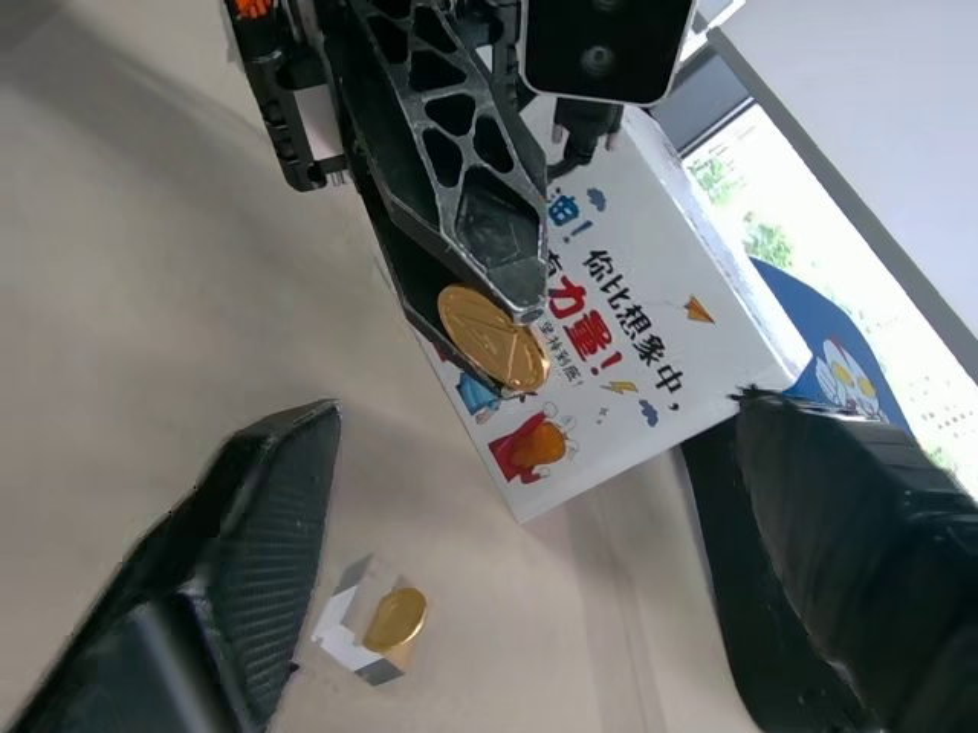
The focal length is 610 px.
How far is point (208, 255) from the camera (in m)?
0.24
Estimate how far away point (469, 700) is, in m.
0.22
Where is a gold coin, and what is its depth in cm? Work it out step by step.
Position in the image: (505, 347)
Endpoints: (438, 301), (546, 378)
Size in pixels = √((546 - 438)² + (378 - 301)²) = 133 px
Physical size ≈ 2.3 cm
Distance = focal length · physical size / size in pixels = 610 · 2.3 / 133 = 10.5 cm
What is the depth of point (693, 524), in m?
0.44
